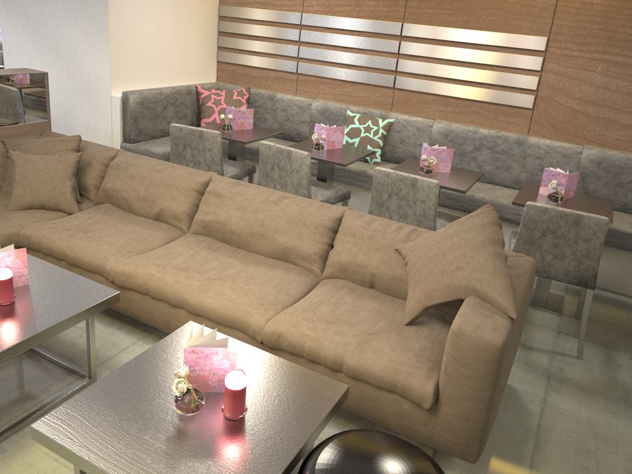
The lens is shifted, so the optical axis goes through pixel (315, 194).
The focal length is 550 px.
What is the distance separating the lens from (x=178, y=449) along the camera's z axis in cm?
145

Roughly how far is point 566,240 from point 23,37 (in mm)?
4285

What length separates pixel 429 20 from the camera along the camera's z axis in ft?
13.7

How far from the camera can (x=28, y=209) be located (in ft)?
9.61

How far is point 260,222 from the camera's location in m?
2.63

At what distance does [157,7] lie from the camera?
14.3ft

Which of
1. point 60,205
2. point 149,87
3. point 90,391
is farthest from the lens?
point 149,87

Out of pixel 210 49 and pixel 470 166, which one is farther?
pixel 210 49

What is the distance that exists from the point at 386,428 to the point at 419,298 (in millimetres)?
546

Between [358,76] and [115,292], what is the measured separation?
116 inches

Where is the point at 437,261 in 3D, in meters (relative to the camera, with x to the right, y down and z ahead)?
(0.47, 0.26, 2.11)

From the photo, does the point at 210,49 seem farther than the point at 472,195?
Yes

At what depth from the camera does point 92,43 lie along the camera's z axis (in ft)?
13.4

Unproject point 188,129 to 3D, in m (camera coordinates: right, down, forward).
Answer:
(-0.84, -0.42, 3.58)

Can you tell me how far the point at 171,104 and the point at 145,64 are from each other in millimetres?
369

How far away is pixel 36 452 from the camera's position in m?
1.91

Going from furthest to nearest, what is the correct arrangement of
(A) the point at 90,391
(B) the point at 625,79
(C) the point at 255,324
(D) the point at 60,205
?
(B) the point at 625,79 → (D) the point at 60,205 → (C) the point at 255,324 → (A) the point at 90,391

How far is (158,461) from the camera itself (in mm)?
1406

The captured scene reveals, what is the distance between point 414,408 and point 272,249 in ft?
3.35

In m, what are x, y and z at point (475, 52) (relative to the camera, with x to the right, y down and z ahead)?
(1.18, -1.05, 4.05)

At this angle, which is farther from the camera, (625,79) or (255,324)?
(625,79)

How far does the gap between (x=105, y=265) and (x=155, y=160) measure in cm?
90

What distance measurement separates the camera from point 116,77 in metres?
4.15
